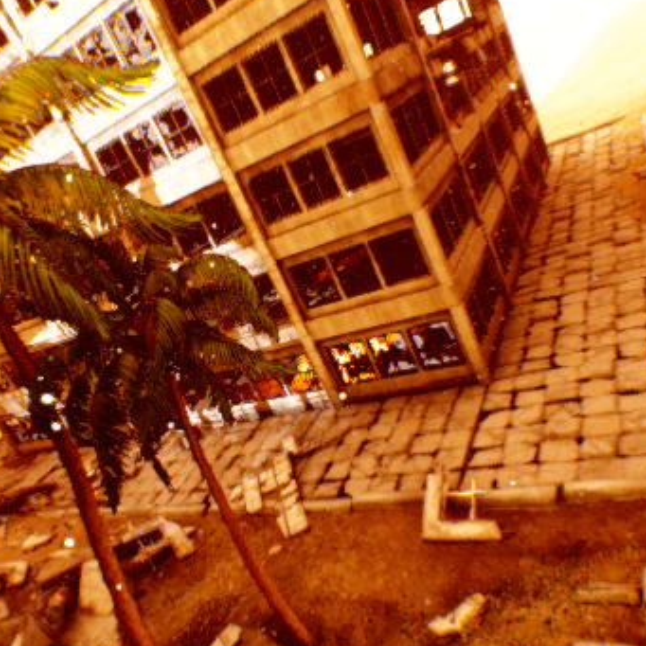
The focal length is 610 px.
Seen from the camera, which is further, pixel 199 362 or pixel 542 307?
pixel 542 307

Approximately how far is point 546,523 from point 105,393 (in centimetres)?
944

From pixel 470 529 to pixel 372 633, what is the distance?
10.4 ft

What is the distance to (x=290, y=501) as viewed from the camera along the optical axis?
55.4 feet

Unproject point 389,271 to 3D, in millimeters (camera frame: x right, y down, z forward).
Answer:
(2172, -1764, 21800)

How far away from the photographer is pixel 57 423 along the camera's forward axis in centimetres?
979

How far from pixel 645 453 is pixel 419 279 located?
715 centimetres

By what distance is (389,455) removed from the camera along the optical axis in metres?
17.3

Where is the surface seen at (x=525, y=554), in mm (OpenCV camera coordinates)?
(3970, 4667, 12724)

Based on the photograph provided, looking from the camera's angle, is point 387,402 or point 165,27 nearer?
point 165,27

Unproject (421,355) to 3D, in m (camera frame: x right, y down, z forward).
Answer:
(3.17, 1.12, 21.05)

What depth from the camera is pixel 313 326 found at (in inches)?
788

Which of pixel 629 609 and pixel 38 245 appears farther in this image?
pixel 629 609

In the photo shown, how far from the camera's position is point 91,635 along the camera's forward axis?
14.0m

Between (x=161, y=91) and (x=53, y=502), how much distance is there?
1665 cm

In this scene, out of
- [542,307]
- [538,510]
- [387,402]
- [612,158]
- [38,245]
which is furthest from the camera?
[612,158]

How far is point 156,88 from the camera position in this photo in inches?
708

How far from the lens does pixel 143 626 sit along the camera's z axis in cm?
1128

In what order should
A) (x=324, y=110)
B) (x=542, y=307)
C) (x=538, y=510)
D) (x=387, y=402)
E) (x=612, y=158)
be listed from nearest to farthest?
(x=538, y=510) → (x=324, y=110) → (x=387, y=402) → (x=542, y=307) → (x=612, y=158)

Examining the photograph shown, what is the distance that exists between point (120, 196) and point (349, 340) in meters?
11.8

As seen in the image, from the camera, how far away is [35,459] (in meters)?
29.8

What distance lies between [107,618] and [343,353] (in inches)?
527

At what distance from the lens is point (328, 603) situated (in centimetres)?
1277
